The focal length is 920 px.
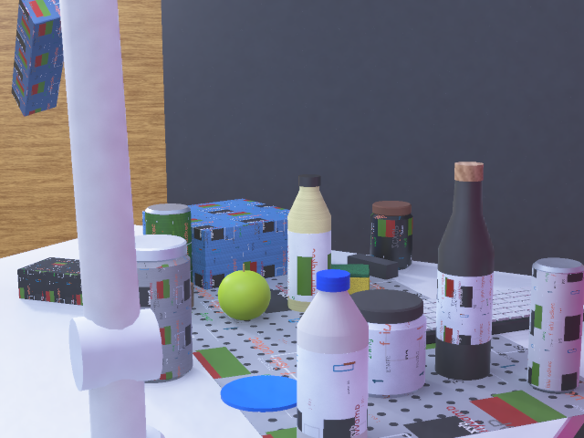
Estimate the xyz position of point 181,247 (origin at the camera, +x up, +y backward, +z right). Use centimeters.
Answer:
(-3.1, -97.7, -11.8)

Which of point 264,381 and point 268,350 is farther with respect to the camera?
point 268,350

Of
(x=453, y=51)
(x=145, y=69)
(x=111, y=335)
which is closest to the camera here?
(x=111, y=335)

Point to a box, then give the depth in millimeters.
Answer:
(37, 56), 1059 millimeters

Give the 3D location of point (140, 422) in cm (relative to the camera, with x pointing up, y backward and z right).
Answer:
(-16.7, -75.6, -12.5)

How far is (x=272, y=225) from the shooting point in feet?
4.61

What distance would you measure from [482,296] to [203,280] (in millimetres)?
502

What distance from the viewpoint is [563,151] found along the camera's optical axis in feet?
4.92

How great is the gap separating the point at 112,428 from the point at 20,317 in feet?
1.74

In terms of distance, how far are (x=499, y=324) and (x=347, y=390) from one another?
39.7cm

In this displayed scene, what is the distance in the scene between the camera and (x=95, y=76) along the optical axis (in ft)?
2.36

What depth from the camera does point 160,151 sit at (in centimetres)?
343.0

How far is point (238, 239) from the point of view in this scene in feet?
4.50

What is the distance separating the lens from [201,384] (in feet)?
3.23

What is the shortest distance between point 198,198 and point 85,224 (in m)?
1.17

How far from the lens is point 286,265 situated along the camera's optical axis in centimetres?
143.4

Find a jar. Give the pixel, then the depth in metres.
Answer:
(391, 232), 1.442 metres

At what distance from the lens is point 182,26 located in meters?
1.85

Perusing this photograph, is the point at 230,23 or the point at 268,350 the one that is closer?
the point at 268,350
